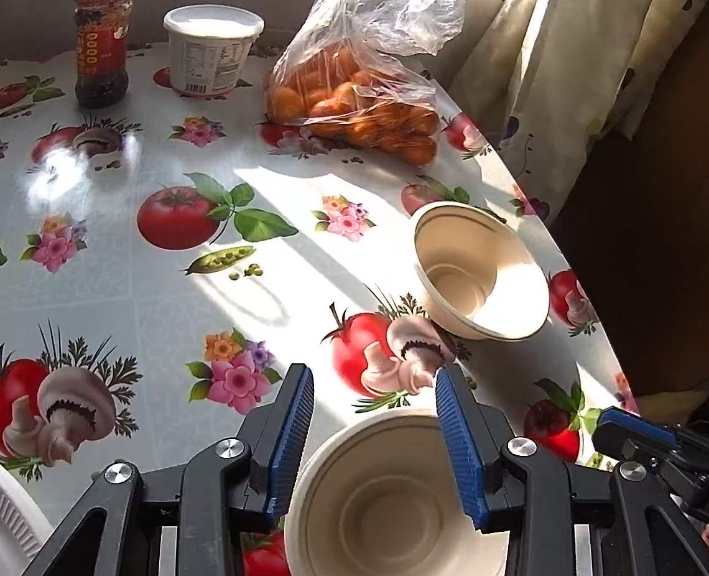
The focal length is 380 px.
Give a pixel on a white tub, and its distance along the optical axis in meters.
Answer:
(213,47), 0.325 meters

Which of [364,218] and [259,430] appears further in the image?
[364,218]

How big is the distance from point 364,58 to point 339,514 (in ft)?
1.373

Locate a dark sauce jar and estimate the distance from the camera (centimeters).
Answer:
[104, 47], 26.6 centimeters

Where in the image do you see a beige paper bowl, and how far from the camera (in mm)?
[399, 526], 195 mm

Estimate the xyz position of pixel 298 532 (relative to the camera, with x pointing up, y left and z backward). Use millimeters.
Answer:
(-107, 26, -142)

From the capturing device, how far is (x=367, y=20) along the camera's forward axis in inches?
12.42

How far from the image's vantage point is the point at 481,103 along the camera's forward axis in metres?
0.679

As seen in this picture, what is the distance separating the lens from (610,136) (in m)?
0.784

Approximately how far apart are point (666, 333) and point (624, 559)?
103.5 cm

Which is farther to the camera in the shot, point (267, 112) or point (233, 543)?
point (267, 112)

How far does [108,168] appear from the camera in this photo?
0.913 ft

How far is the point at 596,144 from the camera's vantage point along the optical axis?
2.696 ft

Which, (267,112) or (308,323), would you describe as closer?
(308,323)

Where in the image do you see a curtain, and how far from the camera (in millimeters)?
(592, 47), 407 millimeters

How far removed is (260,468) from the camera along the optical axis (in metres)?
0.075

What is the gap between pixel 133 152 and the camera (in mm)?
299

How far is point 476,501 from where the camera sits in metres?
0.069

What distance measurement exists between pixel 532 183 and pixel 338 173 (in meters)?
0.371

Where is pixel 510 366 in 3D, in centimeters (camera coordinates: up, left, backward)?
(-6.7, -13.2, -30.0)

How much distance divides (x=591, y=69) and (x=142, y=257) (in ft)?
2.054
